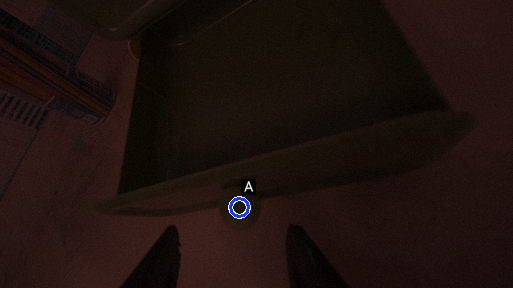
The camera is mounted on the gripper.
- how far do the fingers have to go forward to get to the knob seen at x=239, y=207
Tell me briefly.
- Something like 1.8 centimetres.
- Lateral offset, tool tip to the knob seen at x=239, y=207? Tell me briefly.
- It's 0.2 centimetres to the right.
